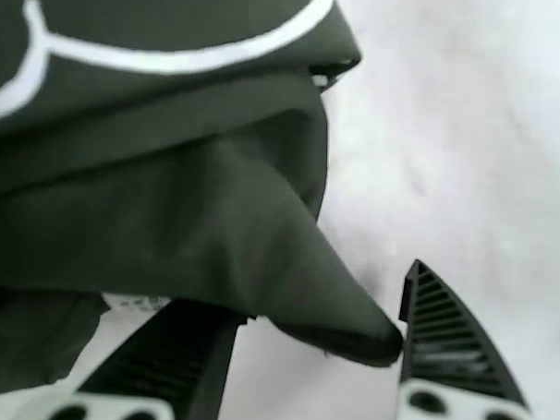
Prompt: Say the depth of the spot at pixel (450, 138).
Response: About 5.3in.

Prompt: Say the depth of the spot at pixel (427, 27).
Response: About 5.0in.

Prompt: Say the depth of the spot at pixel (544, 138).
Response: About 5.5in.

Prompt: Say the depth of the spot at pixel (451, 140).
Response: About 5.3in.

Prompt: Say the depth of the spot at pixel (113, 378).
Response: About 3.2in.

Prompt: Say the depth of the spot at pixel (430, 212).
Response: About 5.5in.

